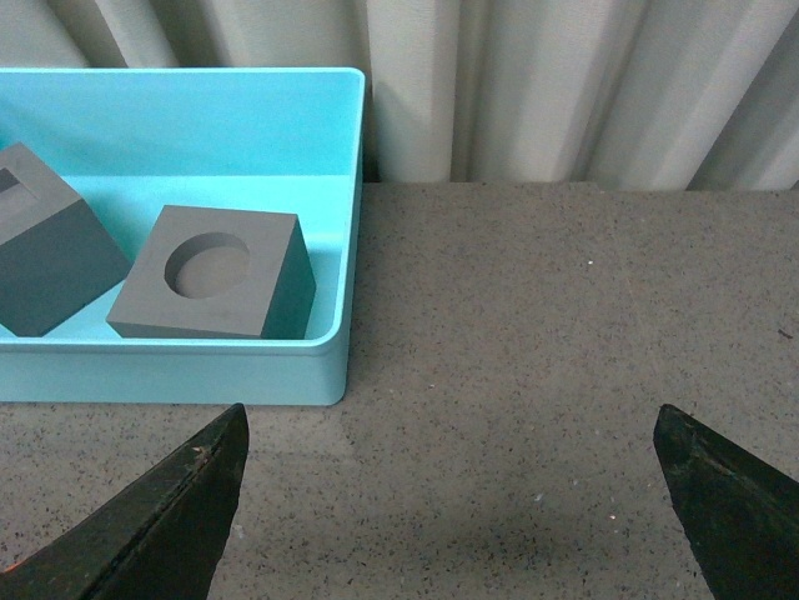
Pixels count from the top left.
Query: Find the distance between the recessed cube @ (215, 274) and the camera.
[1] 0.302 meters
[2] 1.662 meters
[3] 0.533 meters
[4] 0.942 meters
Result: 1
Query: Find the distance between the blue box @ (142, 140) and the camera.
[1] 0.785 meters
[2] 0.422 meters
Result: 2
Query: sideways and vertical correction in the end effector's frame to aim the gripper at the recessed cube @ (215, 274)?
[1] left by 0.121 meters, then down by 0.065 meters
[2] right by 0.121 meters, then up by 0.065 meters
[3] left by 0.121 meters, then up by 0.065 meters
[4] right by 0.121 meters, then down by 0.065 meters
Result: 1
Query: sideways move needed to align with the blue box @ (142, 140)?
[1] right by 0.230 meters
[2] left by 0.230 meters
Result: 2
